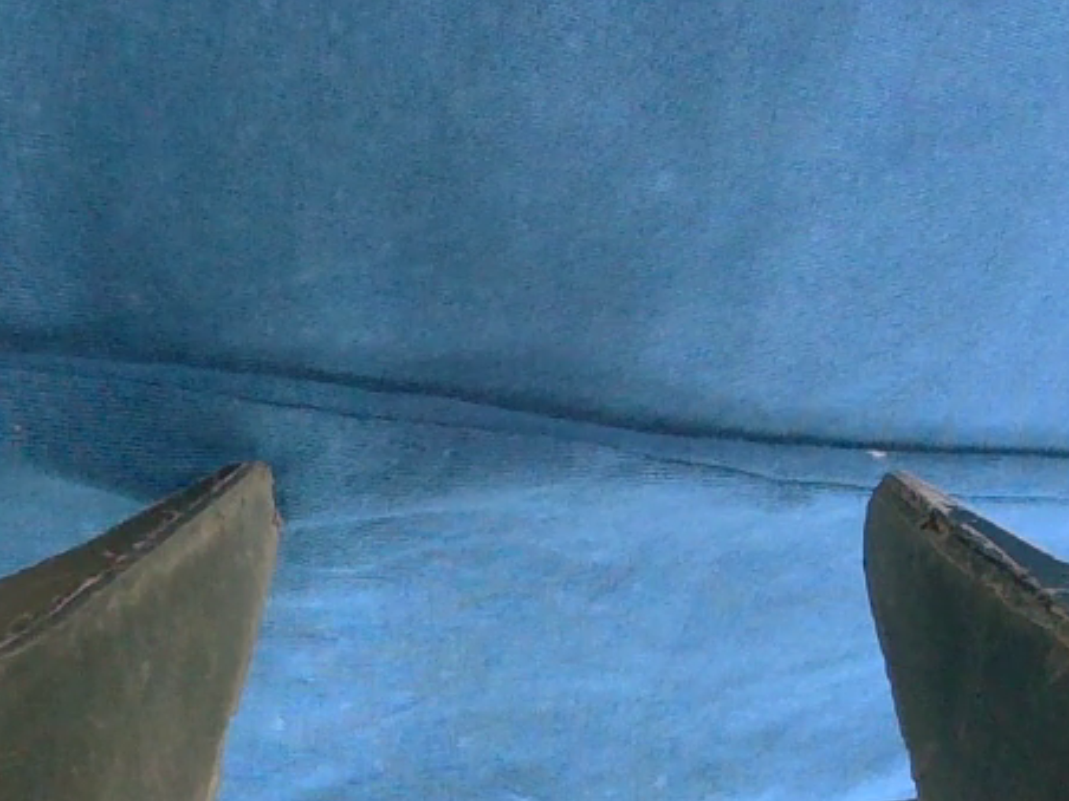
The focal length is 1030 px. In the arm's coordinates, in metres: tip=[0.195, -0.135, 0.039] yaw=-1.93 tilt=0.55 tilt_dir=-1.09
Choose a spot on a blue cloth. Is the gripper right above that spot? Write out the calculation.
Blue cloth: pixel (538, 164)
Going straight down, the gripper lands at: (505, 423)
Error right in the image ≈ 0.007 m
Error up in the image ≈ 0.042 m
Image right, in the arm's axes = (cos(yaw), sin(yaw)) = (cos(-1.93), sin(-1.93)) = (-0.352, -0.936)
Image up, in the arm's axes = (-sin(yaw), cos(yaw)) = (0.936, -0.352)
Move = error right · image right + error up · image up = 0.007 · (-0.352, -0.936) + 0.042 · (0.936, -0.352) = (0.037, -0.021) m
New position = tip + move = (0.195, -0.135) + (0.037, -0.021) = (0.232, -0.156) m
Length of the move = √(0.037² + (-0.021)²) = 0.043 m
Lined up (within 0.02 m)? 0.043 ≥ 0.02, so no
